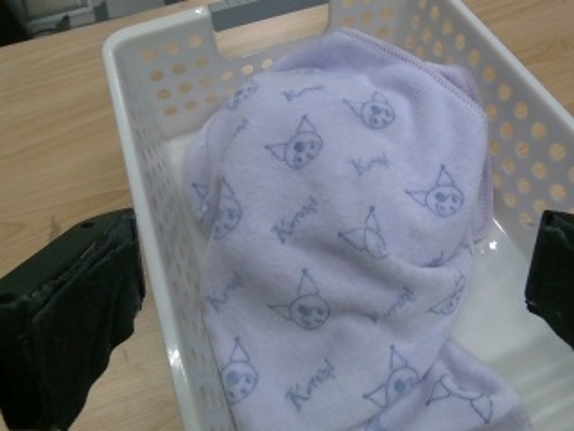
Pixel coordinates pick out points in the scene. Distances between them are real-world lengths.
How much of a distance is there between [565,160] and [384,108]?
0.313 feet

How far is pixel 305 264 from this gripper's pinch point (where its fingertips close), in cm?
6.7

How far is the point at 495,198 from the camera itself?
0.248m

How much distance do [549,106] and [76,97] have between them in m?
0.333

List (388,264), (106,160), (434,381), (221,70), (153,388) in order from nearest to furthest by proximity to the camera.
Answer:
1. (388,264)
2. (434,381)
3. (153,388)
4. (221,70)
5. (106,160)

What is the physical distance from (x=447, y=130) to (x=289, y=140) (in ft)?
0.286

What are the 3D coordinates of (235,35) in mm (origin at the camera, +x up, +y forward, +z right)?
(160, 345, -45)

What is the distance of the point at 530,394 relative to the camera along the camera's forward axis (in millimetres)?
203

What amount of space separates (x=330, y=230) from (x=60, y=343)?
12.6 centimetres

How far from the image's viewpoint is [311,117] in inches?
7.91

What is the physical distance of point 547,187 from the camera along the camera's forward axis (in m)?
0.208

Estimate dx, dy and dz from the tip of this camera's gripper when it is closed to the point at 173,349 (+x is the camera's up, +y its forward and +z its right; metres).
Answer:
(-0.042, 0.030, -0.054)

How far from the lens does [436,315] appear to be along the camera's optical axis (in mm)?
185

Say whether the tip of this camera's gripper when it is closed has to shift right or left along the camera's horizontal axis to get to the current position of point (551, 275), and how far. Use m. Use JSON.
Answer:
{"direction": "right", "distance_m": 0.043}

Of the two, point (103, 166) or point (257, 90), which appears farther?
point (103, 166)

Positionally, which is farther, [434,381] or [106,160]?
[106,160]

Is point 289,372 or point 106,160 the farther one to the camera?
point 106,160

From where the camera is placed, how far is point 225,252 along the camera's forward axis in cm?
18.5

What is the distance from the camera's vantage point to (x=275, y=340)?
0.185m

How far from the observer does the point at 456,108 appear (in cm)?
21.3

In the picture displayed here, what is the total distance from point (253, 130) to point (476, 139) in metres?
0.118

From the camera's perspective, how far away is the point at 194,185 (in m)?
0.254

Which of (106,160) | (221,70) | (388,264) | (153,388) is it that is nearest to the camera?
(388,264)

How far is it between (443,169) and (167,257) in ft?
0.476

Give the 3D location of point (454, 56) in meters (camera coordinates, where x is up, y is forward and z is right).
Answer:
(0.102, 0.246, 0.107)

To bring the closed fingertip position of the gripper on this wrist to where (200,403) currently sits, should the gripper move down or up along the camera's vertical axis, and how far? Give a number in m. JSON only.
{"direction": "down", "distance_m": 0.061}

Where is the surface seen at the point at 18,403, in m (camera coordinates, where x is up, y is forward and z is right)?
(-0.029, 0.061, -0.042)
